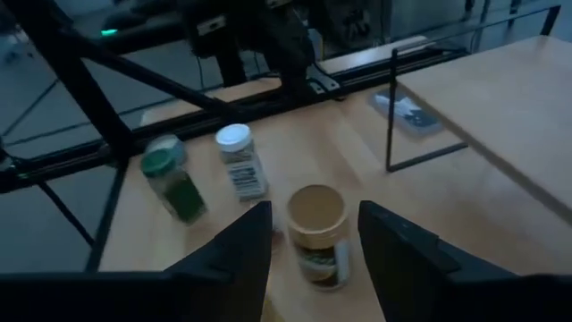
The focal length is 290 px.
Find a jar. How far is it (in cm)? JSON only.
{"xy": [170, 180], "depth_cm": 36.7}
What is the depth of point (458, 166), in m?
0.412
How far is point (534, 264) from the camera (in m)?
0.297
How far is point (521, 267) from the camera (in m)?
0.296
